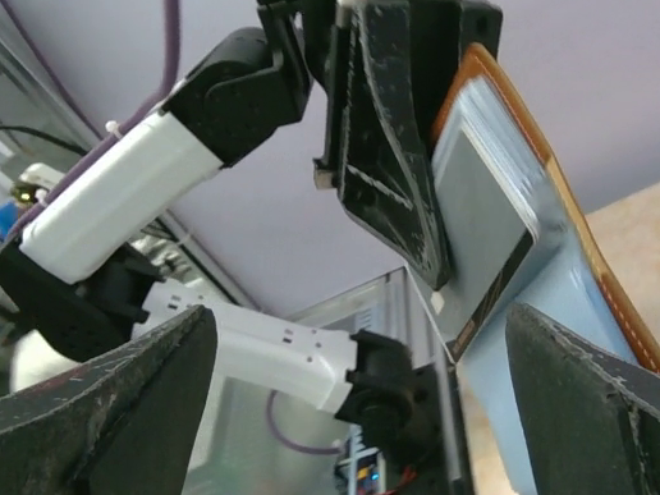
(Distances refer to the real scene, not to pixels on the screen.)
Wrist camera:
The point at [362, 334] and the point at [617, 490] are 472 millimeters apart.
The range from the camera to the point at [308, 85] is 339 millimeters.
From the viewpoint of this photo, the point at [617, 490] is 74 millimeters away.
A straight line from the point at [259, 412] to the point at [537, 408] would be 729 millimeters long.
